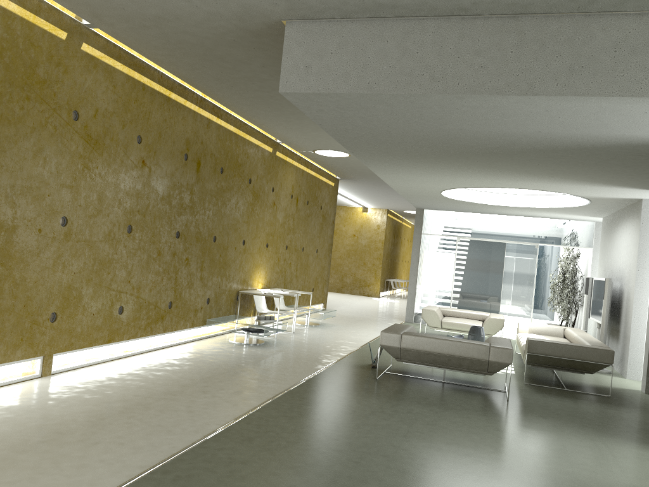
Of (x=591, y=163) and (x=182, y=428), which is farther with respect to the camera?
(x=591, y=163)

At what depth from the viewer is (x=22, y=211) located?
479 cm

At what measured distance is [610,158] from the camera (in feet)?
19.4

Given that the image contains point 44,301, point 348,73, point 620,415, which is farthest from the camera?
point 620,415

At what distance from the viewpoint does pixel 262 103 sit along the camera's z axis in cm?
744

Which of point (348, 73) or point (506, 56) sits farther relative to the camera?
point (348, 73)

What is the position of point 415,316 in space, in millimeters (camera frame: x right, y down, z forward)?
(2142, 1709, 13235)

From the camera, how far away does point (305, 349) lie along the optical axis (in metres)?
8.14

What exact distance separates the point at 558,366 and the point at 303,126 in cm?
493

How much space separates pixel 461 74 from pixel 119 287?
417cm

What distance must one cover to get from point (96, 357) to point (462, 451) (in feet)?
12.7

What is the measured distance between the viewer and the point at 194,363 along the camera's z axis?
21.1 feet

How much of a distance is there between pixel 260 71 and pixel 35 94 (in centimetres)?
230

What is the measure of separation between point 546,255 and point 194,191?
13989 millimetres

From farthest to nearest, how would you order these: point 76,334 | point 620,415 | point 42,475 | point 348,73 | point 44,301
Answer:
point 620,415 > point 76,334 > point 44,301 > point 348,73 > point 42,475

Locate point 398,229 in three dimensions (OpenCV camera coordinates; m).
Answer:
(3.09, -0.60, 23.54)

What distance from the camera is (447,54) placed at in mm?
4318

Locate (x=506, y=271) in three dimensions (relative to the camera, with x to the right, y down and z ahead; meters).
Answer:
(4.09, 0.62, 12.67)

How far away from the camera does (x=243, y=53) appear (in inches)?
221

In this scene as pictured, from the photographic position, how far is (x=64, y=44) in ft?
16.6

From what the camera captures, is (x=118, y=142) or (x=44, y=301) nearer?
(x=44, y=301)

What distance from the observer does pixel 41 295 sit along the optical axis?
5080mm

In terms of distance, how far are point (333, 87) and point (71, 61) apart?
2.50 meters
